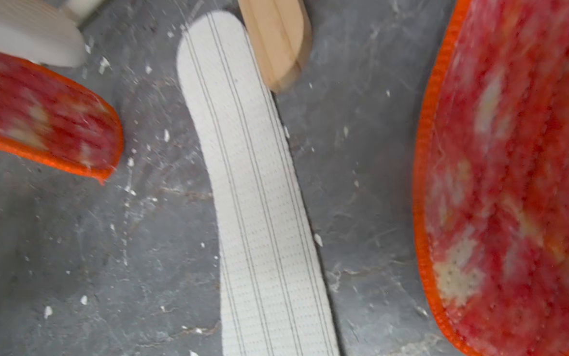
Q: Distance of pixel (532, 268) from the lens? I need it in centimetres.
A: 12.3 centimeters
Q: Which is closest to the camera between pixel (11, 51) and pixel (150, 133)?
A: pixel (11, 51)
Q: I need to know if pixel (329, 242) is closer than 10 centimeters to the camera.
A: no
